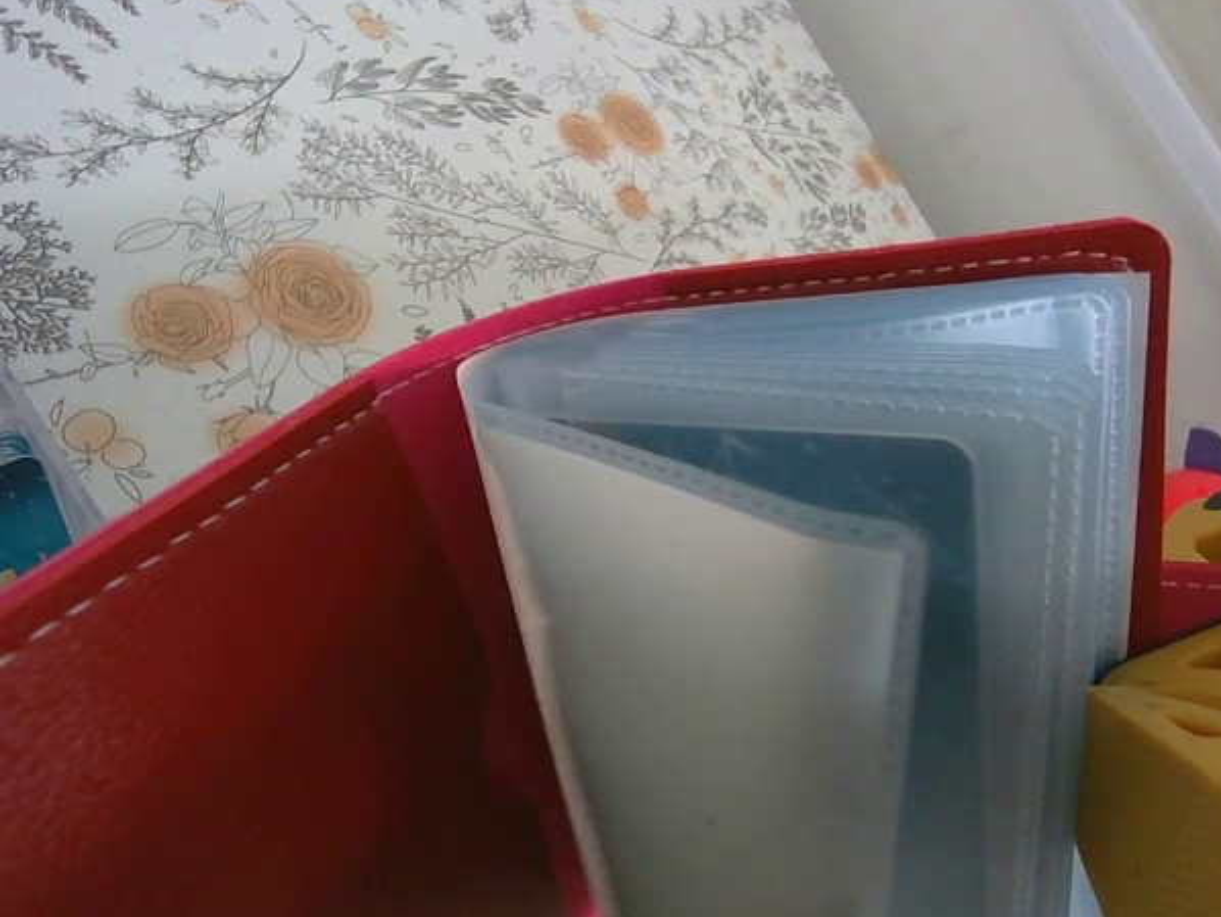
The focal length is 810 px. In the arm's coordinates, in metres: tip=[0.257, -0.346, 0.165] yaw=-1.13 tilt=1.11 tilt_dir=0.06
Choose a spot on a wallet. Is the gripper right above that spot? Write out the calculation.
Wallet: at (691, 595)
Going straight down, the gripper lands at: (661, 732)
Offset right in the image ≈ -0.007 m, after correcting for the viewing angle (in raw pixels, the point is right of the landing spot)
Offset up in the image ≈ 0.010 m
Image right, in the arm's axes = (cos(yaw), sin(yaw)) = (cos(-1.13), sin(-1.13)) = (0.427, -0.904)
Image up, in the arm's axes = (-sin(yaw), cos(yaw)) = (0.904, 0.427)
Move = offset right × image right + offset up × image up = -0.007 × (0.427, -0.904) + 0.010 × (0.904, 0.427) = (0.006, 0.011) m
Target = tip + move = (0.257, -0.346) + (0.006, 0.011) = (0.263, -0.335) m
Length of the move = √(0.006² + 0.011²) = 0.013 m
Lined up (within 0.02 m)? 0.013 < 0.02, so yes
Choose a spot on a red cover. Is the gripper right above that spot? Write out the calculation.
Red cover: at (270, 703)
Going straight down, the gripper lands at: (661, 732)
Offset right in the image ≈ -0.039 m
Offset up in the image ≈ 0.001 m
Image right, in the arm's axes = (cos(yaw), sin(yaw)) = (cos(-1.13), sin(-1.13)) = (0.427, -0.904)
Image up, in the arm's axes = (-sin(yaw), cos(yaw)) = (0.904, 0.427)
Move = offset right × image right + offset up × image up = -0.039 × (0.427, -0.904) + 0.001 × (0.904, 0.427) = (-0.016, 0.036) m
Target = tip + move = (0.257, -0.346) + (-0.016, 0.036) = (0.241, -0.310) m
Length of the move = √((-0.016)² + 0.036²) = 0.039 m
Lined up (within 0.02 m)? 0.039 ≥ 0.02, so no
